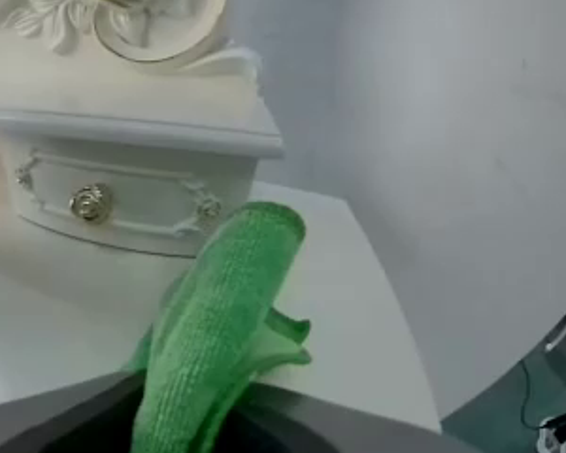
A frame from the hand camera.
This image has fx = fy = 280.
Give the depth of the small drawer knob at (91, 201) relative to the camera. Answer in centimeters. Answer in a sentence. The camera sees the small drawer knob at (91, 201) at a depth of 13.2 centimeters.
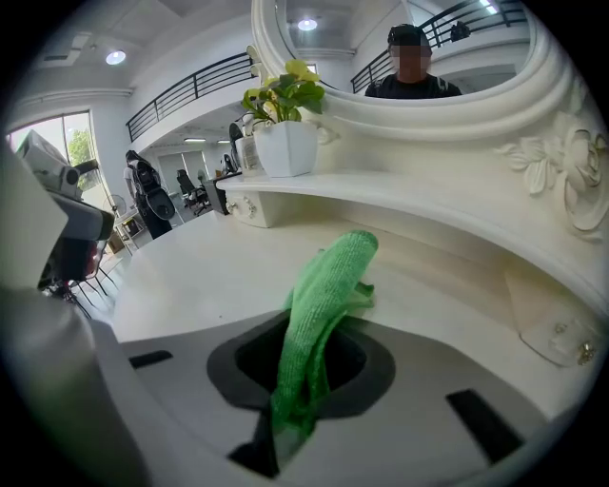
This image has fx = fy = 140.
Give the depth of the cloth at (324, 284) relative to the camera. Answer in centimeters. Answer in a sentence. The camera sees the cloth at (324, 284) at a depth of 7.3 centimeters.
